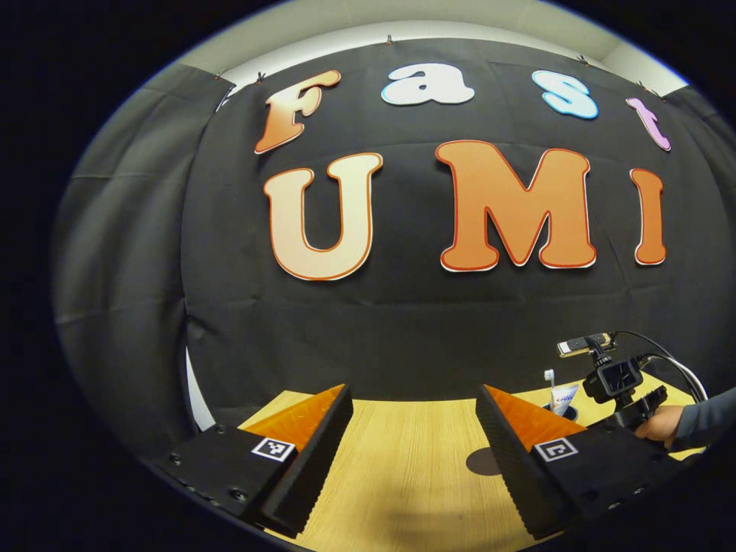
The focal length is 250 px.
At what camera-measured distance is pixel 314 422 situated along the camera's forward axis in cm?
9.8

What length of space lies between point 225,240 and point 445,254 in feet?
2.00

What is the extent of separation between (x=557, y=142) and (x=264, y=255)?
81.1 cm

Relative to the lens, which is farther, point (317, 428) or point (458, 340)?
point (458, 340)

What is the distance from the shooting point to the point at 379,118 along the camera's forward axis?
1.644ft

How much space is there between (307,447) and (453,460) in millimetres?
435

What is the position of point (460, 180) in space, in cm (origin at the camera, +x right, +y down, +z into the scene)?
(18.5, -23.0, 45.3)

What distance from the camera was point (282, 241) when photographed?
1.900 feet

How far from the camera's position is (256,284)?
24.25 inches

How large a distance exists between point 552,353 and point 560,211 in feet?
1.28

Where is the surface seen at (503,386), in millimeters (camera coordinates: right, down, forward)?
(324, 317, 486)

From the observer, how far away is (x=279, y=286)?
1.959 ft

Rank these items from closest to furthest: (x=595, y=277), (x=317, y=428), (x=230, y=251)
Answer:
(x=317, y=428) → (x=595, y=277) → (x=230, y=251)

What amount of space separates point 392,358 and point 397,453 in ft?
0.83

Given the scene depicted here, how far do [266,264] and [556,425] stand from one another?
0.65 meters

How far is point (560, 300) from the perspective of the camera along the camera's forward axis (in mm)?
422

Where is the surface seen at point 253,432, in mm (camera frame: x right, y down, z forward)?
(-56, 77, 80)

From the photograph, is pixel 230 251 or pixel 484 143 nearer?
pixel 484 143

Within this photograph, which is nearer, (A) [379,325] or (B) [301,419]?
(B) [301,419]

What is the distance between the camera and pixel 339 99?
531 mm

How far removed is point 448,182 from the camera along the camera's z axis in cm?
46.5

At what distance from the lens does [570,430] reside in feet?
0.18

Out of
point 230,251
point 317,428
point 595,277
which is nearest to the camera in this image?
point 317,428
